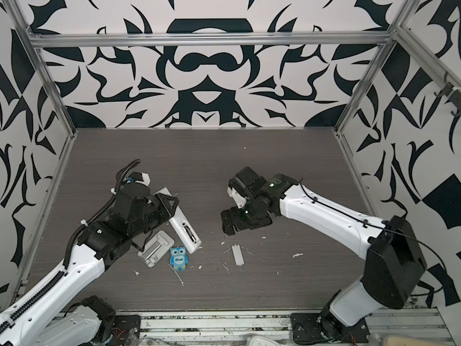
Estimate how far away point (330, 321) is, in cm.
65.9
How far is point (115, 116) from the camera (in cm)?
122.3
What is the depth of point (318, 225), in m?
0.537
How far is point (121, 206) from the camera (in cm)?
56.8
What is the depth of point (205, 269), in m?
0.861
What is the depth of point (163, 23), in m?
0.929
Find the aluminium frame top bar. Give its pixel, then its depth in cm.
(34, 39), 93.6 cm
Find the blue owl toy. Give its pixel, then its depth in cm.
(179, 259), 85.7 cm
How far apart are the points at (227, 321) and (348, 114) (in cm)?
93.2
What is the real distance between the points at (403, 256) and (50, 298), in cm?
58.4
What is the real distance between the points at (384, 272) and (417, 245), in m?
0.085
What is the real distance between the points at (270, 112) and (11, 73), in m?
0.957
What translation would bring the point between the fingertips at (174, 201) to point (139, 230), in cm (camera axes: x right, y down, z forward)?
-6.7, 3.8, -15.9
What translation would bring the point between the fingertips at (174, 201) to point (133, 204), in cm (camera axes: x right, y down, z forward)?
-6.9, -2.6, -20.3
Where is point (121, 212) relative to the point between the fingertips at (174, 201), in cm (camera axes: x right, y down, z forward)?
-9.3, -1.0, -21.0
